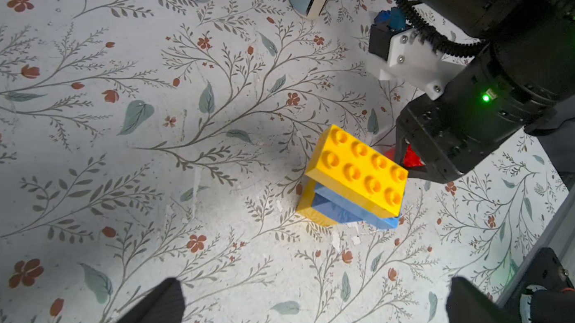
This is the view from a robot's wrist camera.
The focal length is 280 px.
### Is the blue block seen at 339,198 positioned on the right of my jaws?
Yes

### Which lateral direction should the end effector move to get clear of the yellow toy block seen at 347,166?
Left

